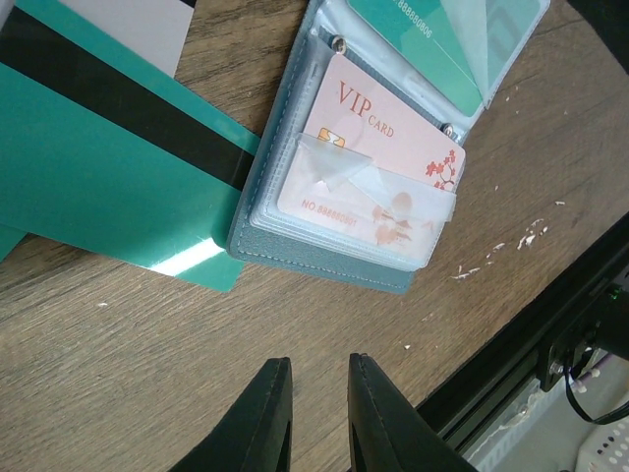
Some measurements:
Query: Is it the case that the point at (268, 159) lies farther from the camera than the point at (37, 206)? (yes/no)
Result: Yes.
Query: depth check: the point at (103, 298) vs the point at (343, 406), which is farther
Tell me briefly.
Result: The point at (343, 406) is further.
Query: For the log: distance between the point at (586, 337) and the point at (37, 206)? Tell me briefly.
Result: Somewhere around 0.447 m.
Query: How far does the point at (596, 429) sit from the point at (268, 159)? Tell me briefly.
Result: Somewhere around 0.690 m.
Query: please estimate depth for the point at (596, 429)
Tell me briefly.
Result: I'd estimate 0.568 m.
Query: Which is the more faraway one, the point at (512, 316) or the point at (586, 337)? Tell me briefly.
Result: It would be the point at (586, 337).
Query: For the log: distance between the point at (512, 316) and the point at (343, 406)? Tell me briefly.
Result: Around 0.167 m.
